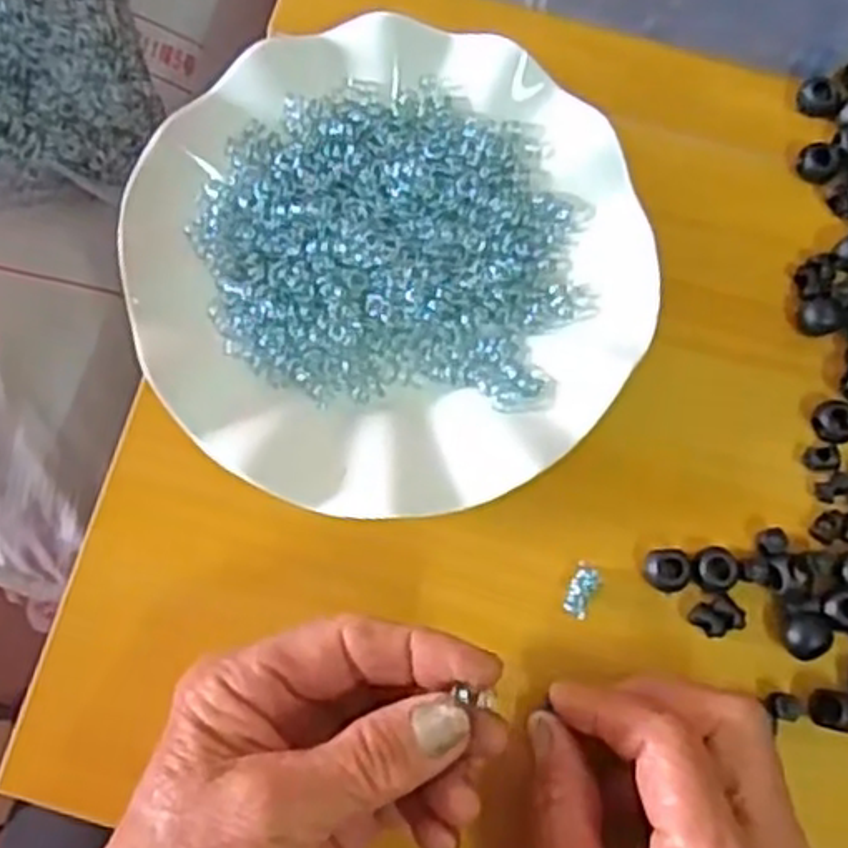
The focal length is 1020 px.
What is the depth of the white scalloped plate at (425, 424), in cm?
37.7
